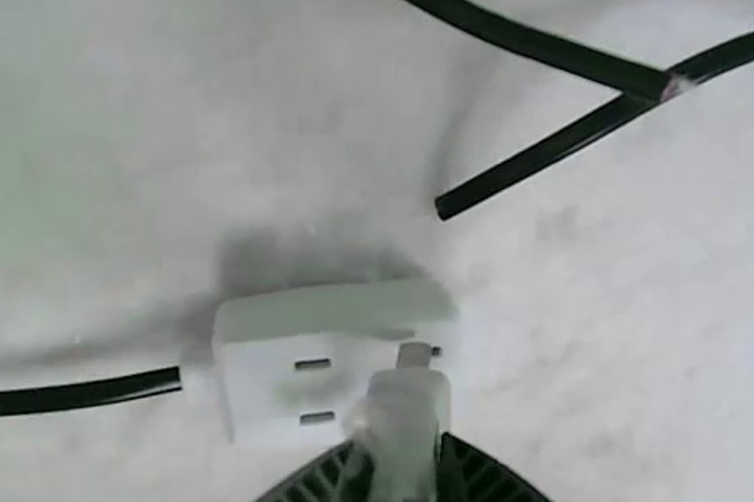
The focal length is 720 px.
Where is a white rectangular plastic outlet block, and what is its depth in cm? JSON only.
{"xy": [302, 349], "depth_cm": 14.4}
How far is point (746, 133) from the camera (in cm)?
15.5
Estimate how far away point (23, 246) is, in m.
0.137
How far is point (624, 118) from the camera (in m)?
0.136
